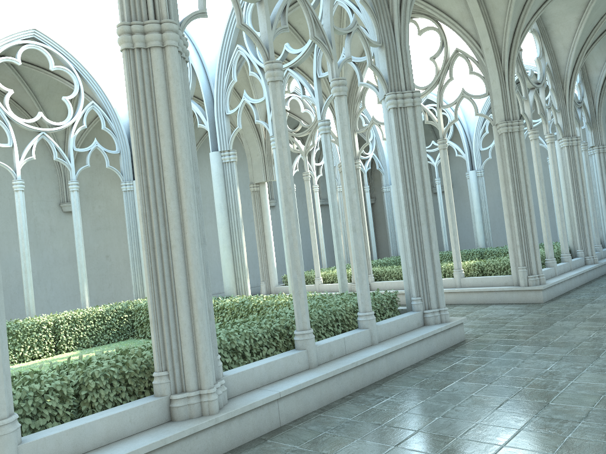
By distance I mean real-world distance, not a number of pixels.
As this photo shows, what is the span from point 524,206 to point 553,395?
7162 mm

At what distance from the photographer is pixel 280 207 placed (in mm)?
10467

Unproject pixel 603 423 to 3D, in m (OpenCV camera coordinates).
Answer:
(2.57, 1.68, 4.48)

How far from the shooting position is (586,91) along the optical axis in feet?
58.0

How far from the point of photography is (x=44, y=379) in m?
4.67

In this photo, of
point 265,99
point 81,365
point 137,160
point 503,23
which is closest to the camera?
point 137,160

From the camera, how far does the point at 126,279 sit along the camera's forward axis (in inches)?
720

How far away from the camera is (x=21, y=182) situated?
12037mm

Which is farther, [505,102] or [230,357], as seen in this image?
[505,102]

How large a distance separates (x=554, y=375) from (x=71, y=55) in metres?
12.8

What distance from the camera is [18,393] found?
166 inches

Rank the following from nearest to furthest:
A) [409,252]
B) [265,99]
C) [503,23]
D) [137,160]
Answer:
[137,160]
[409,252]
[265,99]
[503,23]

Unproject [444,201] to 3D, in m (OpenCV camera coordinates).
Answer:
(7.24, -1.29, 26.82)

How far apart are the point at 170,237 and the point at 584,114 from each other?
16.9m

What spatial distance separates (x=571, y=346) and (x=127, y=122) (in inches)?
481

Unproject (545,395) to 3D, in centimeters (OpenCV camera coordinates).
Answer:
(247, 172, 535)

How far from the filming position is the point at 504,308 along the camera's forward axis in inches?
441

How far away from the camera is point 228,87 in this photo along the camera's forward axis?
37.2 ft

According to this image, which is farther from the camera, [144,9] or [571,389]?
[571,389]

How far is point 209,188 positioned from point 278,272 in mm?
5122

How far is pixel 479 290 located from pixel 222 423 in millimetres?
8852

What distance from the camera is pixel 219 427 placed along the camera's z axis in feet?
15.7
